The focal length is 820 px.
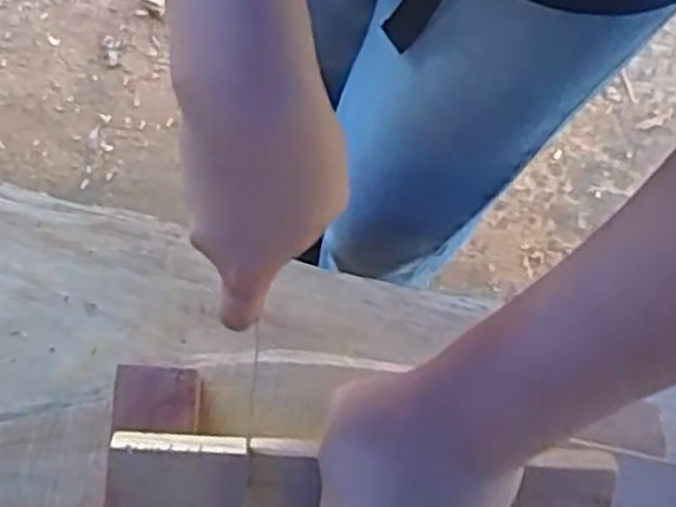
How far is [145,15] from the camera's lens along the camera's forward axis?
1.307 m

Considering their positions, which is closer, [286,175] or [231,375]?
[286,175]

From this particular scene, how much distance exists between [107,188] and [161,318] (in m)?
0.746

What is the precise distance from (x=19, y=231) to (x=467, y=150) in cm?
31.8

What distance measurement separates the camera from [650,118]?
4.447 feet

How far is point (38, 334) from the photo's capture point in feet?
1.704

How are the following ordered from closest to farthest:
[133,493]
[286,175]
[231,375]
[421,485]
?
[286,175], [421,485], [133,493], [231,375]

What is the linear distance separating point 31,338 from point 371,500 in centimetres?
25.6

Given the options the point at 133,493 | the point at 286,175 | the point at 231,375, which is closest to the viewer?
the point at 286,175

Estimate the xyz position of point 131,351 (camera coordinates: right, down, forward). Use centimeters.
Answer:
(-13.5, 6.4, 52.4)

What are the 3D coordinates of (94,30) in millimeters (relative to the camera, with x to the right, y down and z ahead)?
(-403, -373, 1308)

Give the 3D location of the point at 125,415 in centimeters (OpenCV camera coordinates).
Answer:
(-12.4, 9.5, 47.0)

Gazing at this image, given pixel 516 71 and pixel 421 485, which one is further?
pixel 516 71

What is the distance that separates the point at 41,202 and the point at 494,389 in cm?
33.9

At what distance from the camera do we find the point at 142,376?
0.480m

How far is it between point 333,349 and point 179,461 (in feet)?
0.440

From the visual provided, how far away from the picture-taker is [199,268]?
0.541 metres

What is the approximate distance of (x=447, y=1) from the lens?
0.512m

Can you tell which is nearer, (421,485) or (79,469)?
(421,485)

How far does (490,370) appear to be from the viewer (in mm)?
356

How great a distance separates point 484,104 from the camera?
57.1 centimetres

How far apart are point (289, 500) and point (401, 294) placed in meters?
0.169

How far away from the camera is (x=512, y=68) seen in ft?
1.797
